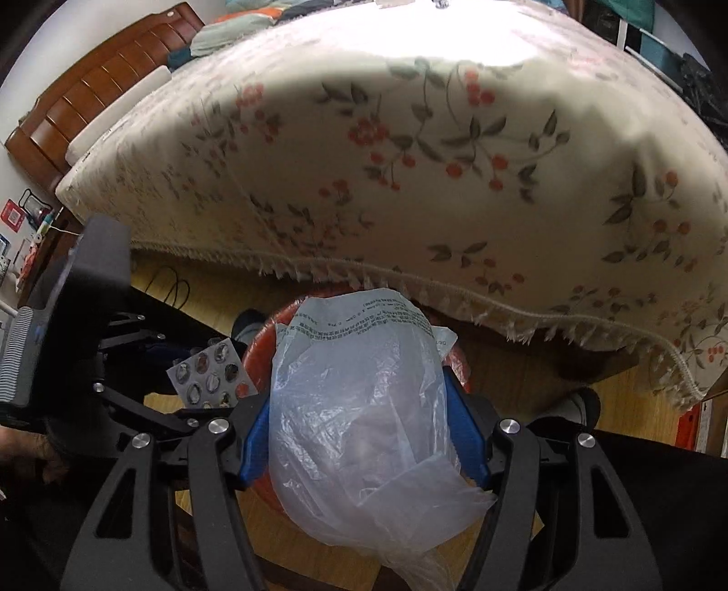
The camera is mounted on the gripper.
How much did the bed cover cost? I can't tell from a photo.
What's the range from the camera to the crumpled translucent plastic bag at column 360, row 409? about 8.7 cm
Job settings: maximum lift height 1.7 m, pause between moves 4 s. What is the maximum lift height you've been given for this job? The maximum lift height is 1.7 m.
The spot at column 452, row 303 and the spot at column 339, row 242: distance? about 12.4 cm
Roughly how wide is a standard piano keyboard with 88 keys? About 1.2 metres.
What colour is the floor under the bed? The floor is a yellowish-brown wood colour.
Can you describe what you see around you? I'm in a bedroom, facing a bed with a wooden headboard and a cream, fringed cover patterned with leaves and red berries or flowers. In front of me, a crumpled translucent plastic bag is between my gripper's jaws, above something red on a wooden floor. Someone's dark-clothed legs are visible on either side.
